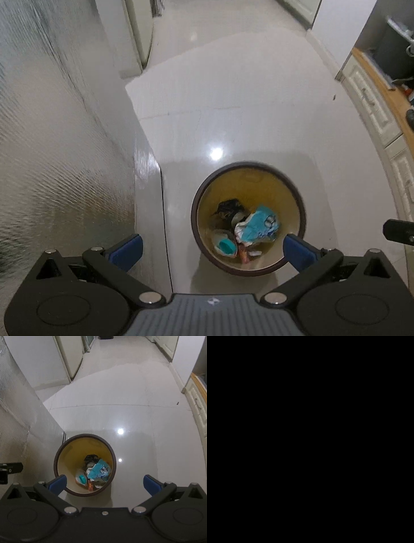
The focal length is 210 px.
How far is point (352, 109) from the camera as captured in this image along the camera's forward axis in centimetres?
90.1

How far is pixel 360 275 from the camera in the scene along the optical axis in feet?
0.191

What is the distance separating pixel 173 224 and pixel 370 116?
3.362 feet

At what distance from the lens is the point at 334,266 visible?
7.2 cm

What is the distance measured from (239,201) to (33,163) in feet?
1.945

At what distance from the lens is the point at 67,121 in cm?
16.0

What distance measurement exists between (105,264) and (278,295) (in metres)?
0.070

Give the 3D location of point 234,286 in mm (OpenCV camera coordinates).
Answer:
(85, 368, 587)

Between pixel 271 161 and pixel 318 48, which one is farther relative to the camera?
pixel 318 48

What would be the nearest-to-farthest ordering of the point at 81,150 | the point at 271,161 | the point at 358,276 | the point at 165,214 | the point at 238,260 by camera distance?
the point at 358,276
the point at 81,150
the point at 238,260
the point at 165,214
the point at 271,161

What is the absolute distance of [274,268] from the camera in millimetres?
377

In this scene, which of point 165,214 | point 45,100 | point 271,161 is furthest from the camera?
point 271,161

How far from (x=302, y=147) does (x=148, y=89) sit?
2.365 feet

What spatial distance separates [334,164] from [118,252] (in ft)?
2.893

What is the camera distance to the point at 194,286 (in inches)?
23.10

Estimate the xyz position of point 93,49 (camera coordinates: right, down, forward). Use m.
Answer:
(-0.144, -0.155, 0.212)

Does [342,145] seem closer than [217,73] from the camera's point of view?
Yes

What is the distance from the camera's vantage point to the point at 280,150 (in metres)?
0.788

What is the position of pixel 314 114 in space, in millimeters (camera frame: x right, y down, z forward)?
(490, -254, 871)

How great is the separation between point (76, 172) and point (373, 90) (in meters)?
1.127

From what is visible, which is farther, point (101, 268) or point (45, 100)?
point (45, 100)

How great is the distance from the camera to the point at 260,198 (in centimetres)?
59.4

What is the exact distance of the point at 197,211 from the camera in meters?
0.437
